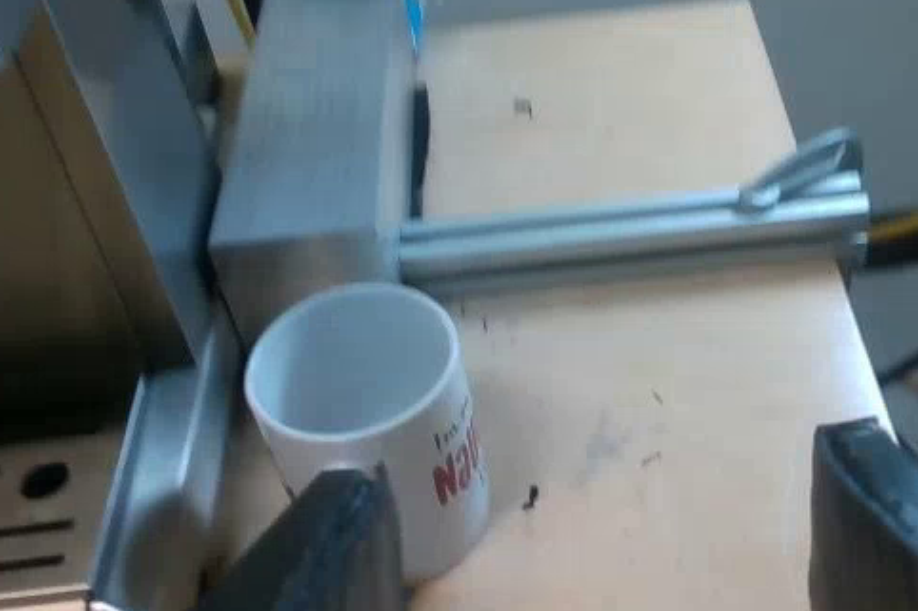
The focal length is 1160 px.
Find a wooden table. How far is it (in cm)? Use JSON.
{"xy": [667, 366], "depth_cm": 55.8}
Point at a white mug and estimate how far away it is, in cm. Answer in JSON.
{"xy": [366, 408], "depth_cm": 50.6}
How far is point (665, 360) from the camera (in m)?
0.56
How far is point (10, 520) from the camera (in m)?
0.45
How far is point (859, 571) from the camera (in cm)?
11.4
